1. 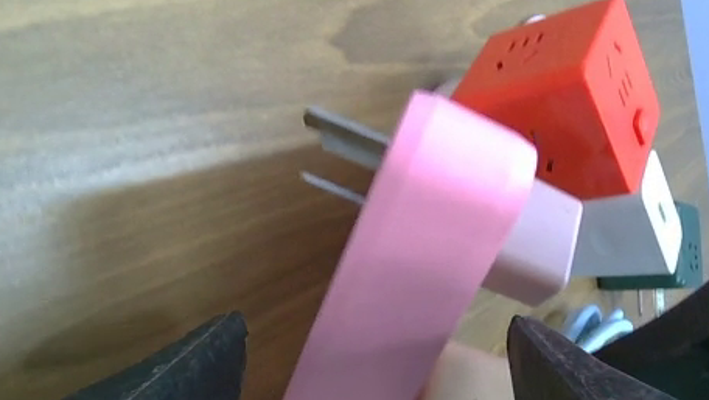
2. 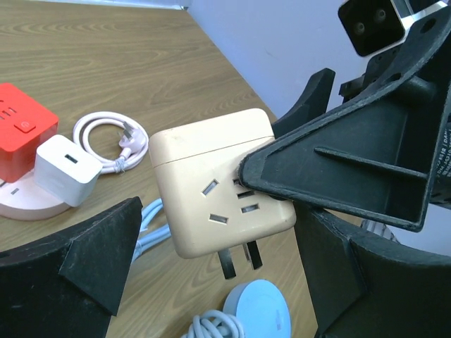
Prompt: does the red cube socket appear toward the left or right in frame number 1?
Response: right

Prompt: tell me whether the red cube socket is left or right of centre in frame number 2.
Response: left

